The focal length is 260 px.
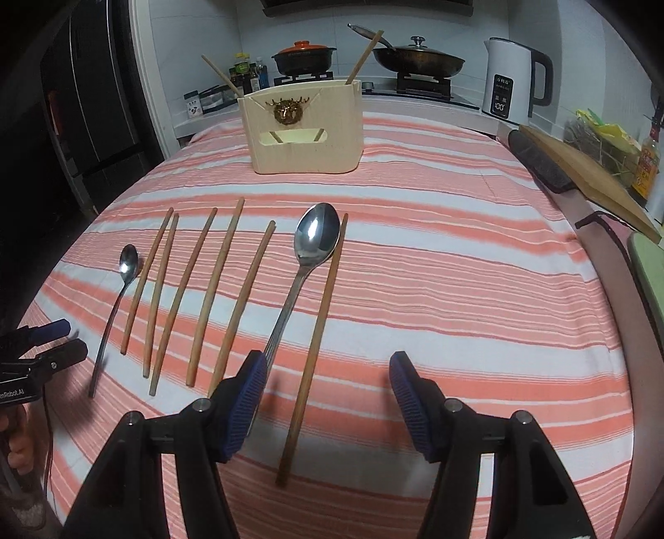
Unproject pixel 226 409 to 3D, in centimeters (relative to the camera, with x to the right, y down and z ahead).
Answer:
(-3.4, 4.2, 7.5)

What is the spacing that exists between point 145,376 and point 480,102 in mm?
1190

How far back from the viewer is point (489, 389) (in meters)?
0.128

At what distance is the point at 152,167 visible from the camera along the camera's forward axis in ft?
2.430

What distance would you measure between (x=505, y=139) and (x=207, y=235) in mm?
635

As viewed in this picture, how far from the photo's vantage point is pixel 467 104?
51.1 centimetres

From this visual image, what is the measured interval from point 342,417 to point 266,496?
0.066 metres

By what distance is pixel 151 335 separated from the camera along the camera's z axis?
0.571ft

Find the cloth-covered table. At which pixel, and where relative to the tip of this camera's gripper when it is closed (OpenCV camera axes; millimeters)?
(457, 290), offset (100, -33, 51)

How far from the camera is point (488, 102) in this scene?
42.7cm

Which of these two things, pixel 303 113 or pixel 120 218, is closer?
pixel 303 113

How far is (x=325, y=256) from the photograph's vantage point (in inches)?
8.30

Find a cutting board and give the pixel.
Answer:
[589, 178]

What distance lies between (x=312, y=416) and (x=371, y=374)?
0.043m

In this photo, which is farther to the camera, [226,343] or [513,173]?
[513,173]

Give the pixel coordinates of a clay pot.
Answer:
(305, 56)

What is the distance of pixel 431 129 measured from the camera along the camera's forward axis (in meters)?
0.460

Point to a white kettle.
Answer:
[513,81]

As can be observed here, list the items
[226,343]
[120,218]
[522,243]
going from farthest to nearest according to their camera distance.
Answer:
1. [120,218]
2. [522,243]
3. [226,343]

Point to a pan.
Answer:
(417,58)

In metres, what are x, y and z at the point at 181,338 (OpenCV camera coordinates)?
(-0.113, 0.040, 0.172)

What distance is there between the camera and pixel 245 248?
23.4 centimetres
